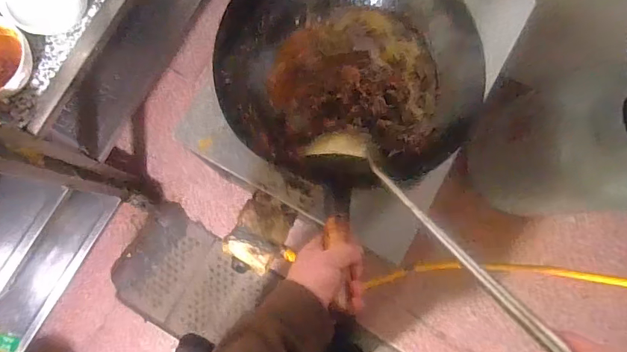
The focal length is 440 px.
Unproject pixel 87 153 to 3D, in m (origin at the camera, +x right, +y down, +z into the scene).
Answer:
(-0.541, -0.054, 0.984)

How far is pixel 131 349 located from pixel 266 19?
3.513 ft

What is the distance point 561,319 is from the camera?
54.51 inches

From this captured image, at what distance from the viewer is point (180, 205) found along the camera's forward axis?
1327 mm

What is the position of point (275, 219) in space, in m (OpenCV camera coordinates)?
(-0.071, 0.076, 0.765)

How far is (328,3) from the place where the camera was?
0.72 m

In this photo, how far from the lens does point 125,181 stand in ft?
3.92

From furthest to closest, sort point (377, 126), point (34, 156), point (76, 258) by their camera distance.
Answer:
point (76, 258) > point (34, 156) > point (377, 126)

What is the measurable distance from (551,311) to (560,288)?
0.07 meters

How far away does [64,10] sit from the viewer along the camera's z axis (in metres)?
0.71

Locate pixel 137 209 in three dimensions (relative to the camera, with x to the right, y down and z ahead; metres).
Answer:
(-0.543, 0.101, 1.287)

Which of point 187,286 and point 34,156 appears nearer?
point 34,156

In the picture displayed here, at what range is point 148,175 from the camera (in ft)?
4.32

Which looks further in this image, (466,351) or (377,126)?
(466,351)

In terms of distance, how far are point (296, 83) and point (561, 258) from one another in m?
1.06

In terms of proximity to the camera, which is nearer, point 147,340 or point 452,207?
point 147,340

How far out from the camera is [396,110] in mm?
698

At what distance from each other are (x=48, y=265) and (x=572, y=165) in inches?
50.10

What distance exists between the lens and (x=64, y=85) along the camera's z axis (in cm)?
74.1

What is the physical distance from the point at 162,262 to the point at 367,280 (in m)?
0.62

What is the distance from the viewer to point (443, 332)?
4.481 feet

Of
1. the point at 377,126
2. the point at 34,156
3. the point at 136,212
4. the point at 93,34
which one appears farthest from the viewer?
the point at 136,212

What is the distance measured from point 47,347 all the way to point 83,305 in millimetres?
159
